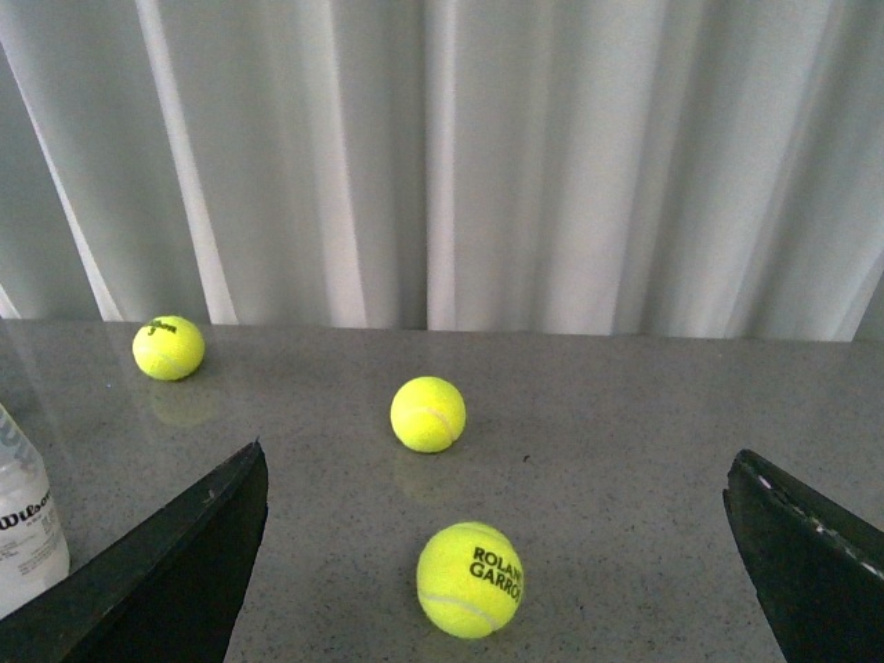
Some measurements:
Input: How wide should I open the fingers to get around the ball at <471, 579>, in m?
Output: 0.066
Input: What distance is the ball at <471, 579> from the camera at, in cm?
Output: 32.8
